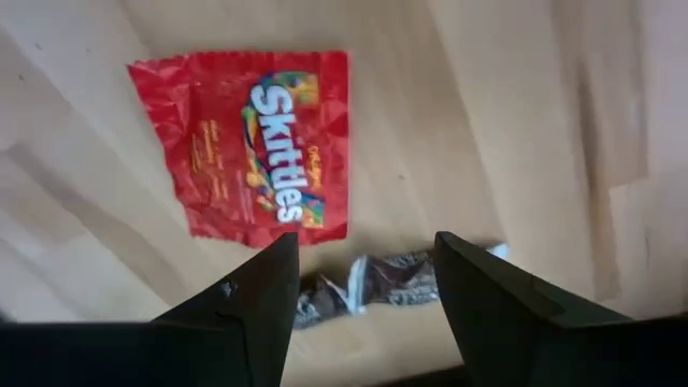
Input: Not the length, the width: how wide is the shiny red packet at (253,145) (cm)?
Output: 7.4
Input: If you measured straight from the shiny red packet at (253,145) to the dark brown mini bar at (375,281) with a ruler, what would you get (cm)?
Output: 8.2
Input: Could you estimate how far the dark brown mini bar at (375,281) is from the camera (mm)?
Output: 161
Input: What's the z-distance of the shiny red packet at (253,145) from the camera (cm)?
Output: 13.2
